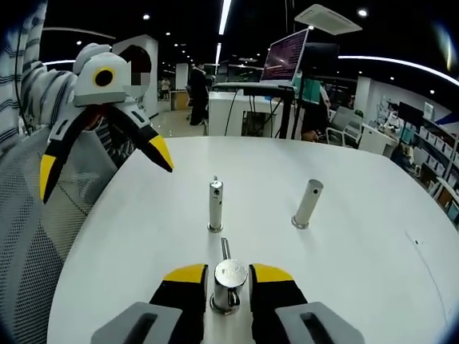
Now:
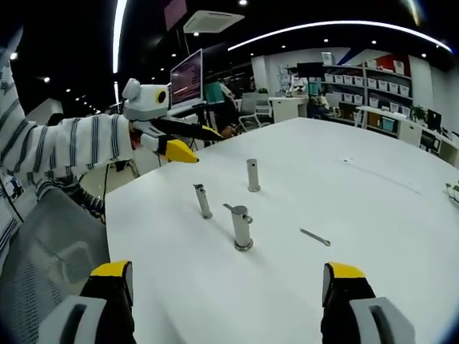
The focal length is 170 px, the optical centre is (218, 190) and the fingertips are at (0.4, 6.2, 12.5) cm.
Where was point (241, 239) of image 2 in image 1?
[223, 304]
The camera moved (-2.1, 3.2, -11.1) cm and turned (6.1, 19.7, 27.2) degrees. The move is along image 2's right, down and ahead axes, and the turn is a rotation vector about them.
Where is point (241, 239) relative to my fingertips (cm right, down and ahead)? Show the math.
Match in image 1: (223, 304)
Lens distortion: too large to triangulate
Estimated depth ≈ 21.4 cm
Right of the camera ≈ 3.0 cm
Down from the camera ≈ 6.4 cm
Offset = (right, down, depth) - fingertips = (3.0, 6.4, 21.4) - (0.4, 6.2, 12.5) = (2.6, 0.2, 8.9) cm
Between the fingers? no
